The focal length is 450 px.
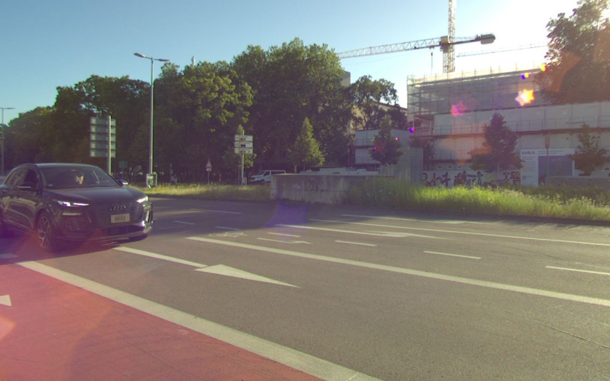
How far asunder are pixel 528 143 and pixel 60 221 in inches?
1859

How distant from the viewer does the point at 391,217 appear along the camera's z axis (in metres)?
13.3

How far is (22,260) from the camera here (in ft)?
26.3

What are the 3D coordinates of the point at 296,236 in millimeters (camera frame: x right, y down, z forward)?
(-172, 976, 9920)

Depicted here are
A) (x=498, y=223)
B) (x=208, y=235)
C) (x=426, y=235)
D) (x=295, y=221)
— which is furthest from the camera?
(x=295, y=221)

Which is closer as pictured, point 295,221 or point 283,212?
point 295,221

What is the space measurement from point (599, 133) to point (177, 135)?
48.8 meters

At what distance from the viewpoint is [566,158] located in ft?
139

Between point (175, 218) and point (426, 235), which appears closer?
point (426, 235)

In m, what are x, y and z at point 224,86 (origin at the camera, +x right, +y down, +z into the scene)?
(-11.60, -14.69, 65.06)

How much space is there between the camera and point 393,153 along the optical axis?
34.8 m

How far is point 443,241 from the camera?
885 centimetres

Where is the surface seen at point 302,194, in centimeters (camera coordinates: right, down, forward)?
(-10, 14, 1776)

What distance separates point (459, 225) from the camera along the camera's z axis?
438 inches

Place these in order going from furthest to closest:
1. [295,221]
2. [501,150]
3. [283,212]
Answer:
[501,150], [283,212], [295,221]

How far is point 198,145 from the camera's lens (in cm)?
7053

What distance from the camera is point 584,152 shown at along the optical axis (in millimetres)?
39767

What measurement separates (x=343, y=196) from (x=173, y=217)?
5891mm

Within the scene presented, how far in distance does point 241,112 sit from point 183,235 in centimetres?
5735

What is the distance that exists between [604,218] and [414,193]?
5.44m

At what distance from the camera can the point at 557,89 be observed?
5725 centimetres

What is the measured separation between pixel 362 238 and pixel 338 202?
690 cm

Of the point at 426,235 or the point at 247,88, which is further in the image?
the point at 247,88
